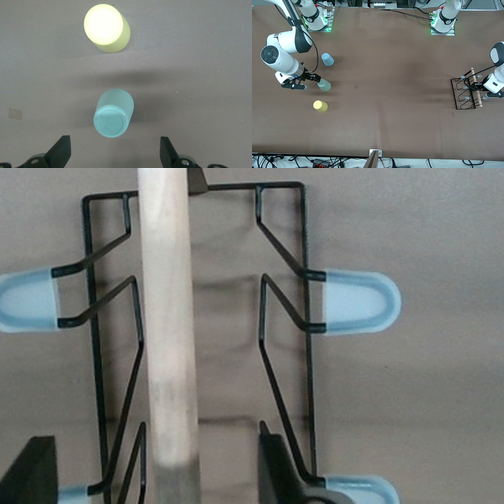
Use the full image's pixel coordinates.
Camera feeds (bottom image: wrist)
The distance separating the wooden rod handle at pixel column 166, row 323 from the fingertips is 53mm.
